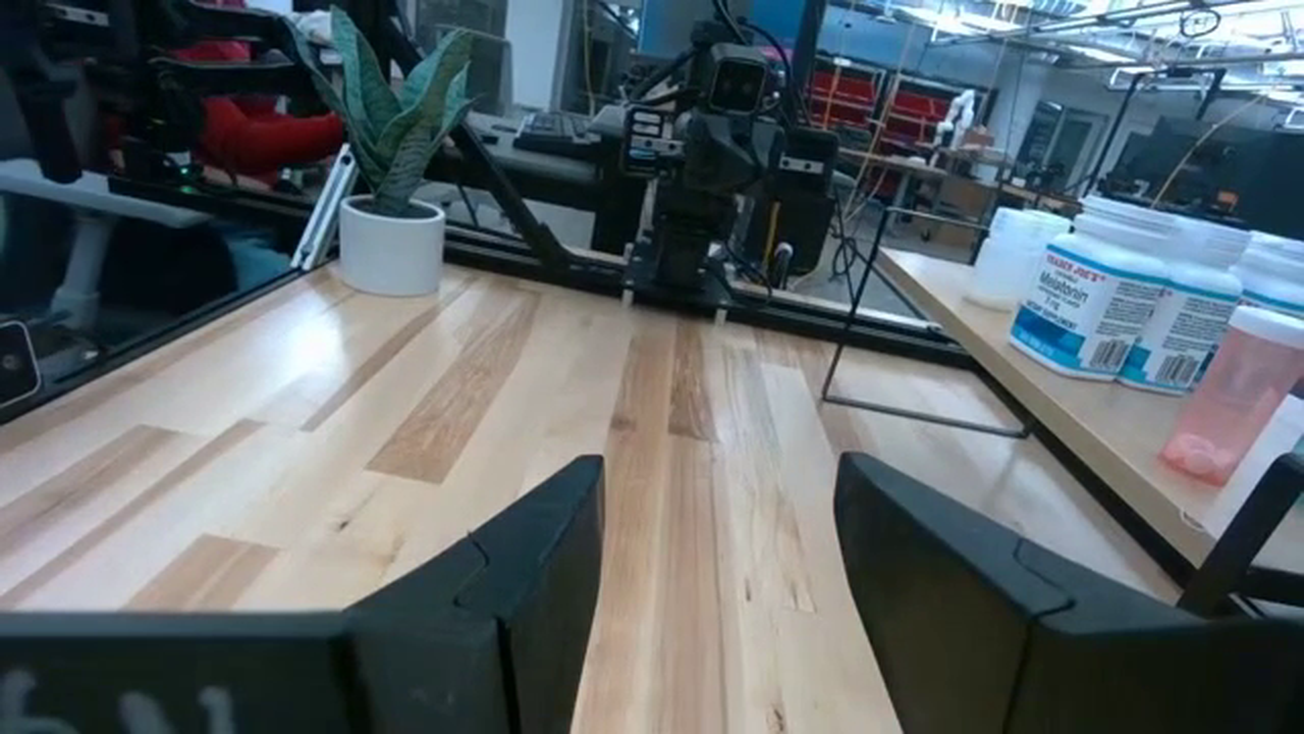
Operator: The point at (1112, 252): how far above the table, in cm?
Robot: 20
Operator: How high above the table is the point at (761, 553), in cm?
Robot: 0
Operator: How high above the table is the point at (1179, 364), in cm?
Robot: 16
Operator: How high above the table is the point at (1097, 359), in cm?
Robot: 15
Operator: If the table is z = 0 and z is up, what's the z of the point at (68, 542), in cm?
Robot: 0
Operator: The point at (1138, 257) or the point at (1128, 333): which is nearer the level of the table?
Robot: point at (1128, 333)
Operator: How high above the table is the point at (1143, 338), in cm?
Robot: 17
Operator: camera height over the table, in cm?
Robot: 24
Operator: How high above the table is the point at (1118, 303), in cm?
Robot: 18
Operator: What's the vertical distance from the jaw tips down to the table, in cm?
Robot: 18
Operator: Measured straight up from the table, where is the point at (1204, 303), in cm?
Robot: 19
